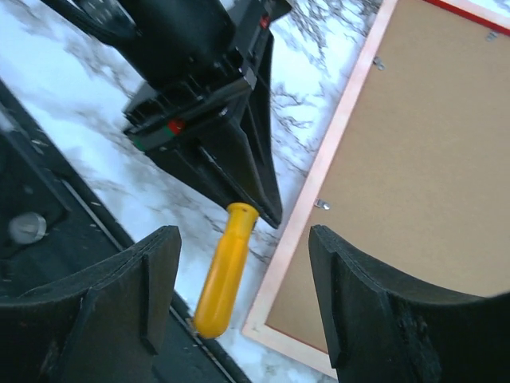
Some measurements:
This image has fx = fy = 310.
[INFO] forward TCP travel left to the small metal clip at (x=319, y=203): 11 centimetres
[INFO] the yellow-handled screwdriver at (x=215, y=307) fingertip range: 4 centimetres
[INFO] the small metal clip at (x=319, y=203) side-to-side offset from the jaws: 7 centimetres right
